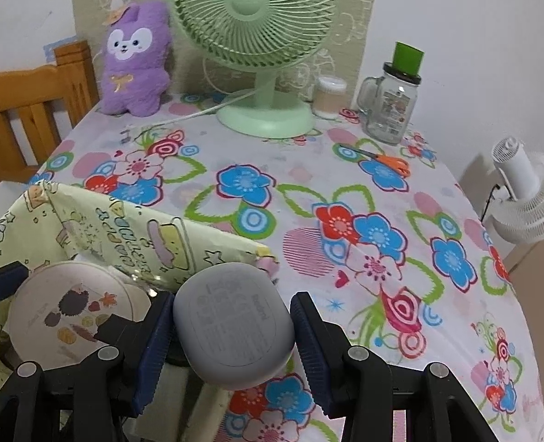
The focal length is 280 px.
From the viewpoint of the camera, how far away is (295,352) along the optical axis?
212mm

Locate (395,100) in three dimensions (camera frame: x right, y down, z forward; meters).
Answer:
(0.219, -0.206, 0.426)

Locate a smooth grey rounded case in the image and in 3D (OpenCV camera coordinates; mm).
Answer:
(233, 328), at (-14, 40, 98)

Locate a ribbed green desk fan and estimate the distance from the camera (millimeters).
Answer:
(258, 8), 256 millimeters

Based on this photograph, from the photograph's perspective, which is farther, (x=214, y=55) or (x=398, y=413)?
(x=214, y=55)

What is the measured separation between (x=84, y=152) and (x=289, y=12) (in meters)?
0.351

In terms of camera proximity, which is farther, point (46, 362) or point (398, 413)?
point (398, 413)

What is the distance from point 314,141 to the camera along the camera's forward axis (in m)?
0.443

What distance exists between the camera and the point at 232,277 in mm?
111

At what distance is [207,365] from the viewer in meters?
0.091

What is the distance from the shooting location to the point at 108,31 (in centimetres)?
36.8

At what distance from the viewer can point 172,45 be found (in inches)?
17.77

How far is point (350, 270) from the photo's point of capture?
0.909 feet

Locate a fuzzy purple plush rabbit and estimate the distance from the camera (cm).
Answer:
(136, 55), 37.6 cm

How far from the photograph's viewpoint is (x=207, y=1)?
0.846ft

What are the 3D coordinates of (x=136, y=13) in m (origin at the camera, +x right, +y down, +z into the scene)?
(-0.228, -0.381, 0.366)

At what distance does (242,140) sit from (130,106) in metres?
0.220

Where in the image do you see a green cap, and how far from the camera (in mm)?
(408, 59), 375 mm

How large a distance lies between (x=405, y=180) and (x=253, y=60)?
283 mm

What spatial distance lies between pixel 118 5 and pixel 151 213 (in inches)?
19.87

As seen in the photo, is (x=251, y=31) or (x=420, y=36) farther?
(x=420, y=36)
